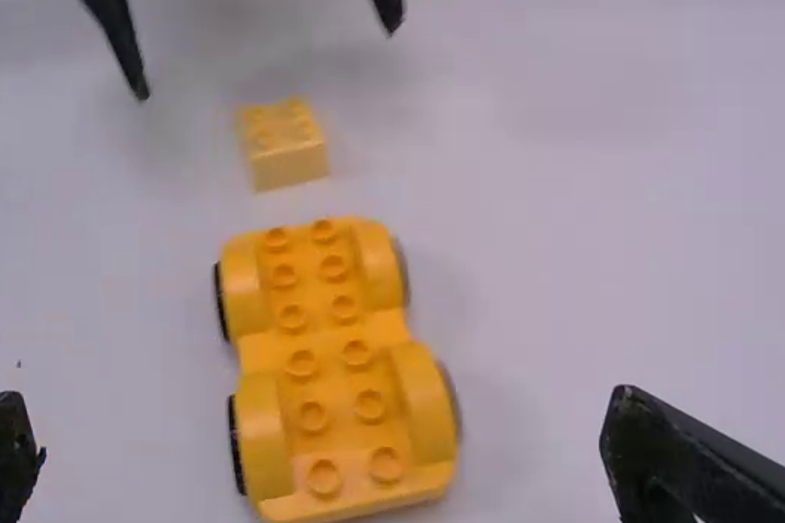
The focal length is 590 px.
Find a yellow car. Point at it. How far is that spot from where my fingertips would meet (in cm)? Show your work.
Where the fingertips would meet: pixel (318, 422), depth ≈ 9.5 cm
Yellow car: pixel (344, 410), depth ≈ 15.7 cm
Forward = object depth − fingertip depth = 15.7 − 9.5 = 6.2 cm
Right of the fingertips ≈ 0.7 cm
Down from the fingertips ≈ 2.0 cm
Straight-line distance = √(forward² + right² + down²) = √(6.2² + 0.7² + 2.0²) = 6.6 cm
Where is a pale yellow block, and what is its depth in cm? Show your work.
Pixel: (280, 134)
Edges: (274, 104), (292, 184)
Size in pixels = √((292 − 274)² + (184 − 104)²) = 82 px
True size ≈ 3.6 cm
Depth = focal length × true size ÷ size in pixels = 590 × 3.6 ÷ 82 = 25.9 cm
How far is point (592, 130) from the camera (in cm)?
26.6
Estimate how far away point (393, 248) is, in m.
0.183
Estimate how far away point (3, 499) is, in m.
0.087
